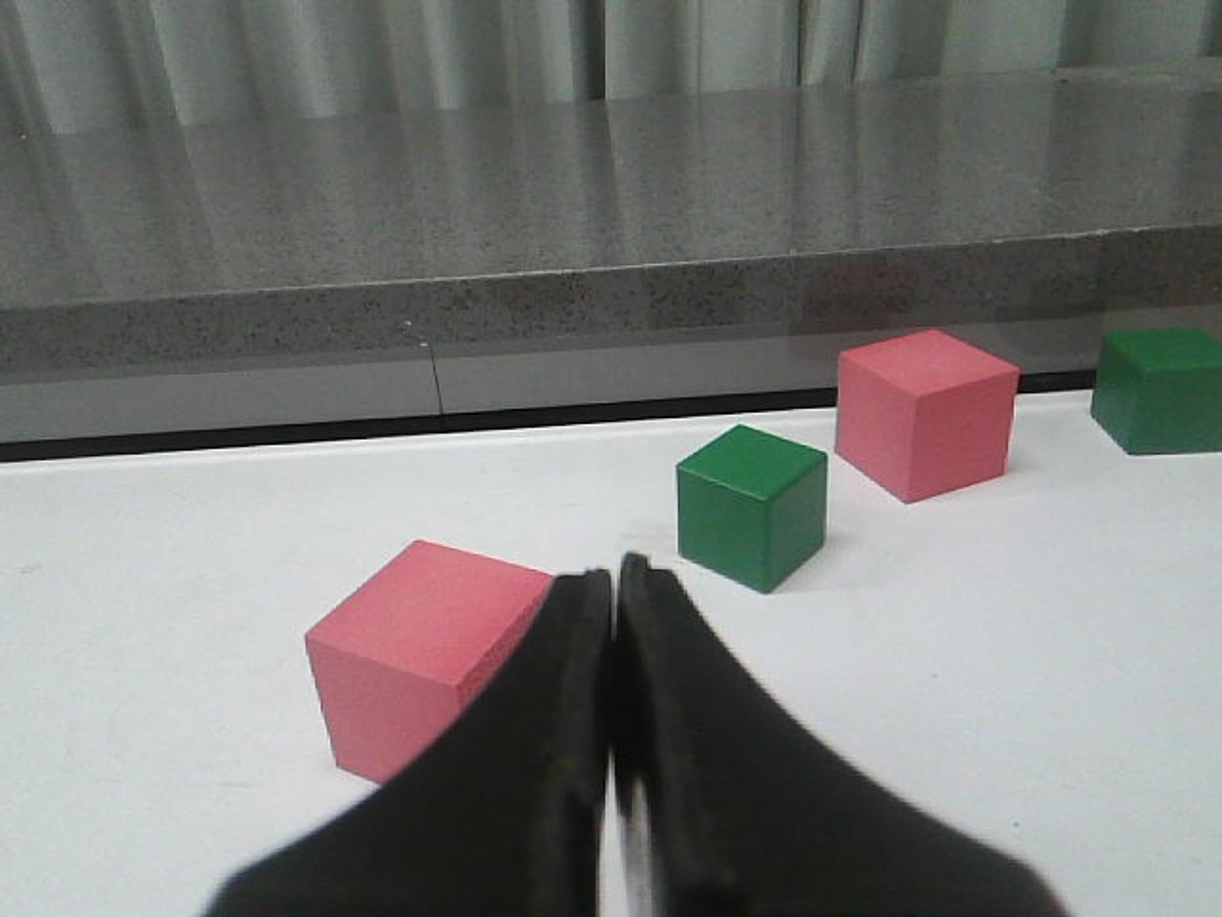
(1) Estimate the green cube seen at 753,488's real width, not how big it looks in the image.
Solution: 6.4 cm
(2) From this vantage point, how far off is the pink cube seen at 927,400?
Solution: 42.8 cm
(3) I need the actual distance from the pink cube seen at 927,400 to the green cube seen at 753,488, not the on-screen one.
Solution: 10.4 cm
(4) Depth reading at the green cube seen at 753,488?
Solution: 38.1 cm
